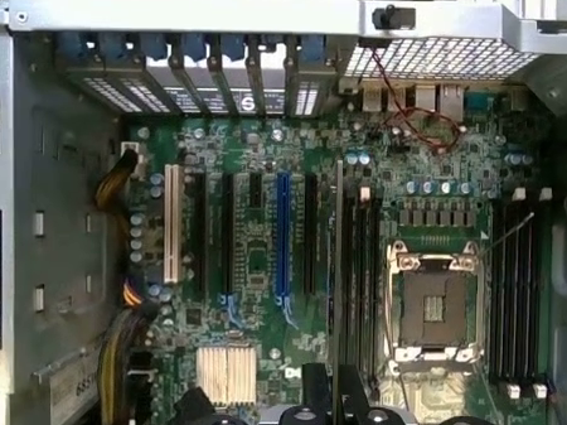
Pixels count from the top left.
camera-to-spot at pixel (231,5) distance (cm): 23
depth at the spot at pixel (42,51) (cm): 26
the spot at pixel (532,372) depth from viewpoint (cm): 37
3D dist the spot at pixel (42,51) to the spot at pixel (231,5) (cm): 10
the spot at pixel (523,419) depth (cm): 37
